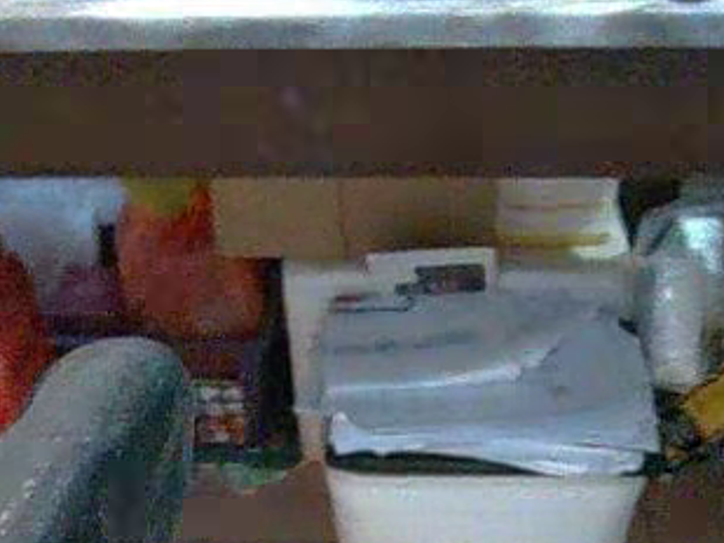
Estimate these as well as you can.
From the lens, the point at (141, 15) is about 43.3 cm away.
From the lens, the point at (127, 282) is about 113.6 cm away.
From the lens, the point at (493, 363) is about 93.0 cm away.
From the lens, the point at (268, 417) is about 118.6 cm away.
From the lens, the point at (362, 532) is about 96.5 cm away.
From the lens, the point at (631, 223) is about 113.2 cm away.
